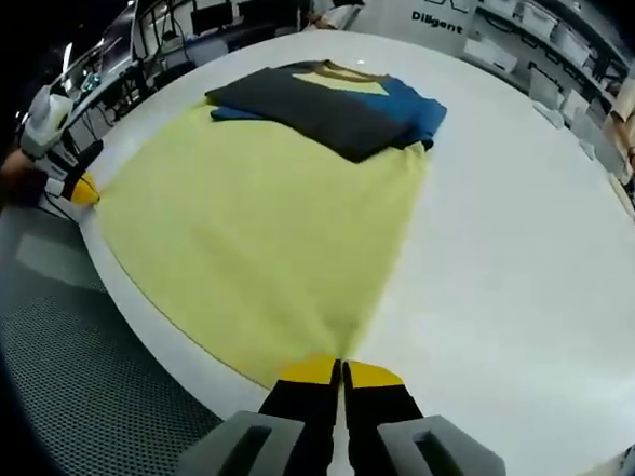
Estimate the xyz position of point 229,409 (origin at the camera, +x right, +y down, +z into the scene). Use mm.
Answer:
(-54, 97, 98)

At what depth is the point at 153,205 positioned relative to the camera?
0.590 ft

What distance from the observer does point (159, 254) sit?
0.153 m

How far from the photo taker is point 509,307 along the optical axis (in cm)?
11.9

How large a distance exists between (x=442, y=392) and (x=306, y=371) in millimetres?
85

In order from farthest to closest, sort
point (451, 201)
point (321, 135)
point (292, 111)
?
point (292, 111)
point (321, 135)
point (451, 201)

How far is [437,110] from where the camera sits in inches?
9.46

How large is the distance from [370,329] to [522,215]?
19.9cm

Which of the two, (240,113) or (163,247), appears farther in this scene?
(240,113)

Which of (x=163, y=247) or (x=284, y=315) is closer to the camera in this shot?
(x=284, y=315)

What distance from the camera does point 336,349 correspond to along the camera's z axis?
11.5 centimetres

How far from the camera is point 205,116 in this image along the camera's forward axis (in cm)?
26.2

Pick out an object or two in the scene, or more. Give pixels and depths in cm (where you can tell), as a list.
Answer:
- grey perforated floor (77,363)
- dark sleeve (314,104): 24.8 cm
- yellow hem (260,233): 15.6 cm
- white table (519,266): 13.6 cm

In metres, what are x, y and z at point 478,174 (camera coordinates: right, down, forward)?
(0.167, -0.072, 0.191)

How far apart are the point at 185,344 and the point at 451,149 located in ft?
0.996

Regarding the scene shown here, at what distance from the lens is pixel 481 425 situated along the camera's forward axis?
0.258ft

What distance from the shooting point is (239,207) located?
0.557 ft

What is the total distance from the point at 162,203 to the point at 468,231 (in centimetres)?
27.0
